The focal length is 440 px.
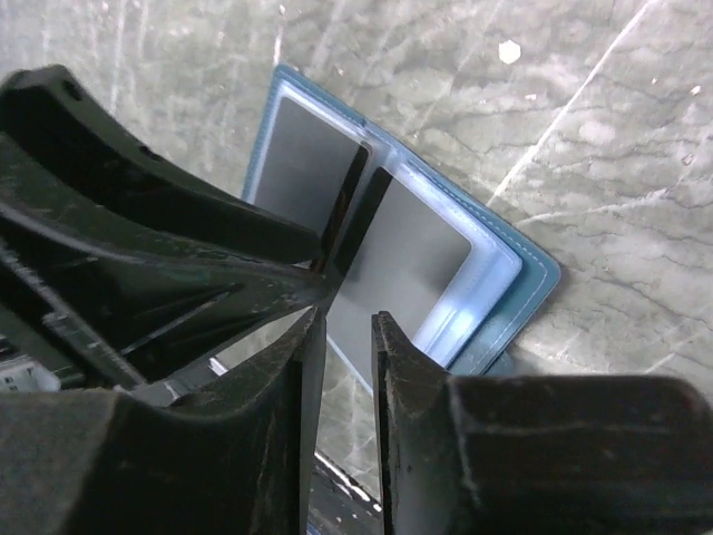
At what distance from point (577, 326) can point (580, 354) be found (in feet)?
0.034

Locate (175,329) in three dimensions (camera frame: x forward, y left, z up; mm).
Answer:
(165, 72, -25)

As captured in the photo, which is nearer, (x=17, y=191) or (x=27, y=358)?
(x=17, y=191)

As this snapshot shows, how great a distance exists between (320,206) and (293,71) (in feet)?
0.217

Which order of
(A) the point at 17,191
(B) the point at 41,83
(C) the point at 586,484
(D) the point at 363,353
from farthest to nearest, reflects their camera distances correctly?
(D) the point at 363,353 > (B) the point at 41,83 > (A) the point at 17,191 > (C) the point at 586,484

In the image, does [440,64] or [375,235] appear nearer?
[440,64]

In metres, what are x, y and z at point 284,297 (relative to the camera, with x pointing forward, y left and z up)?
(0.175, 0.032, -0.013)

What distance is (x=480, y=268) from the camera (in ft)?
0.512

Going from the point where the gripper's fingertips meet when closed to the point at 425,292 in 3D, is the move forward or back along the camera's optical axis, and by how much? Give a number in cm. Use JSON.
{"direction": "forward", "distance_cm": 2.4}

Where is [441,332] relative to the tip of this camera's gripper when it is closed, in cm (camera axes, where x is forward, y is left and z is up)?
(2.2, -3.3, -1.0)

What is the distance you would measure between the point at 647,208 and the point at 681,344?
43 mm

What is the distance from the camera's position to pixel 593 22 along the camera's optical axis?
5.08 inches

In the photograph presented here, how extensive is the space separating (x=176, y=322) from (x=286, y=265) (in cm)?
4.6

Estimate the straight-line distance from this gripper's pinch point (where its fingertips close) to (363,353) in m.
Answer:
0.069

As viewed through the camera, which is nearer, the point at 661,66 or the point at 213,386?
the point at 213,386

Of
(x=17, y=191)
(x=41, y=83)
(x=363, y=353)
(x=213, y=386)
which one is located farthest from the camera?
(x=363, y=353)

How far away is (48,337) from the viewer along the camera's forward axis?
0.143 meters

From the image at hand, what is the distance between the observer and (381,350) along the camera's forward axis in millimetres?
108

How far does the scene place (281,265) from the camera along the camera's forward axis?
17.2cm

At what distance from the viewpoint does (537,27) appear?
13.9 cm

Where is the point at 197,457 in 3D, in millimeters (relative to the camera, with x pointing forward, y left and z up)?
(49, 19, -22)

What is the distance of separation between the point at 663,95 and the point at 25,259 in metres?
0.189

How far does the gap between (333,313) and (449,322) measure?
68 mm

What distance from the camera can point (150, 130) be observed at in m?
0.308

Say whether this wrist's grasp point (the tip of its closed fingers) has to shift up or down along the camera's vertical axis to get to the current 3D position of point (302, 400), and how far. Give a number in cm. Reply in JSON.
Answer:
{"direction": "down", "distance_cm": 1.8}

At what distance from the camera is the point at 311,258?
0.203 meters

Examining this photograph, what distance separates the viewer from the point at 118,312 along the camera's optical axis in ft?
0.502
